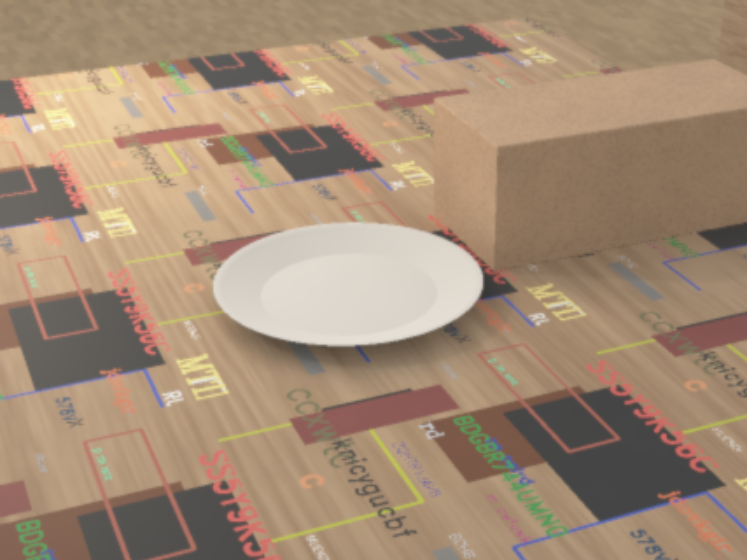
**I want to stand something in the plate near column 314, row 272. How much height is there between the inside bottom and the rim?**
10 mm

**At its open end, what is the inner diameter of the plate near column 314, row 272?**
160 mm

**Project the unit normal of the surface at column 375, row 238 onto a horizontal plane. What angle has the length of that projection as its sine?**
20°

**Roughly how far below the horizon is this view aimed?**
27°

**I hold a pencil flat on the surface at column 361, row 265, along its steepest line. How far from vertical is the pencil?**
90°

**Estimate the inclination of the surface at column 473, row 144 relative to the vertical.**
0°

